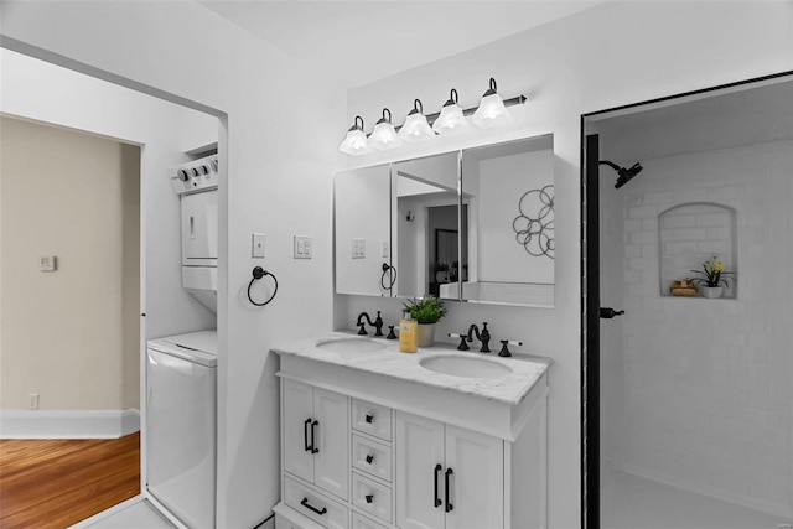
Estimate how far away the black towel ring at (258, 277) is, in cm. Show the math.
Opposite edges: (259, 266), (259, 307)
Real span ~ 19.1 cm
Span in the image = 307 - 266 = 41 px
Focal length ~ 400 px
Distance from the camera = focal length * real span / span in the image = 400 * 19.1 / 41 = 186.3 cm
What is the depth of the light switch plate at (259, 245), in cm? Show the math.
Opposite edges: (258, 233), (258, 258)
Real span ~ 11.9 cm
Span in the image = 258 - 233 = 25 px
Distance from the camera = focal length * real span / span in the image = 400 * 11.9 / 25 = 190.4 cm
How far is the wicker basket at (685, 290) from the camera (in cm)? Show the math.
Opposite edges: (669, 288), (697, 289)
Real span ~ 16.3 cm
Span in the image = sqrt((697 - 669)**2 + (289 - 288)**2) = 28 px
Distance from the camera = focal length * real span / span in the image = 400 * 16.3 / 28 = 232.9 cm
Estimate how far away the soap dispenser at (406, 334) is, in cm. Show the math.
Opposite edges: (407, 310), (407, 353)
Real span ~ 20.1 cm
Span in the image = 353 - 310 = 43 px
Distance from the camera = focal length * real span / span in the image = 400 * 20.1 / 43 = 187.0 cm
